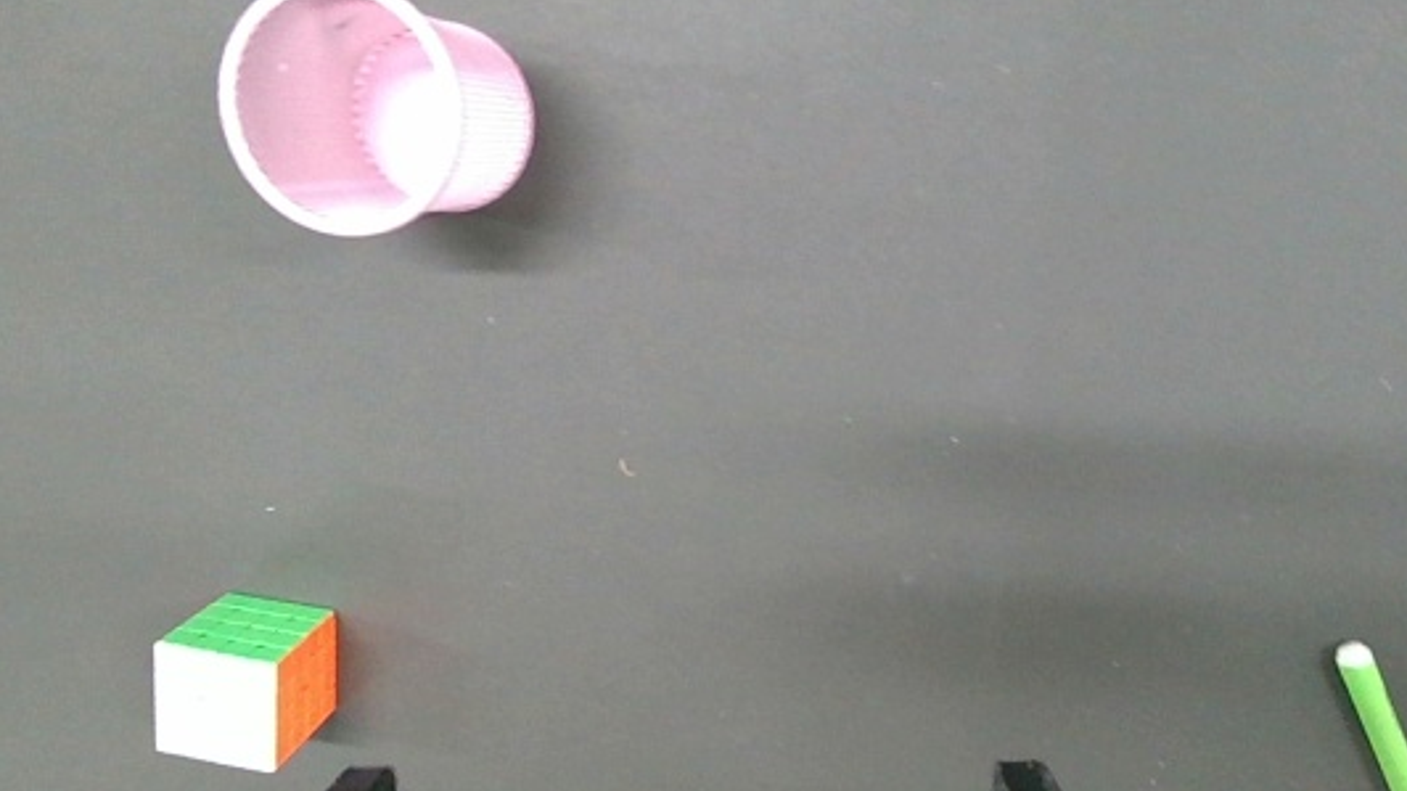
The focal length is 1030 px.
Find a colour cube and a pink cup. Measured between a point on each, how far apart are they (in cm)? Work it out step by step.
Colour cube: at (249, 678), depth ≈ 47.4 cm
Pink cup: at (363, 107), depth ≈ 43.1 cm
Gap in the image plane ≈ 26.1 cm
Depth gap = 47.4 - 43.1 = 4.3 cm
Total distance = √(gap in the image plane² + depth gap²) = √(26.1² + 4.3²) = 26.5 cm
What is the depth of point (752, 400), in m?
0.475
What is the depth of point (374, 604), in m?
0.522
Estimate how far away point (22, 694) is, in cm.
55.7
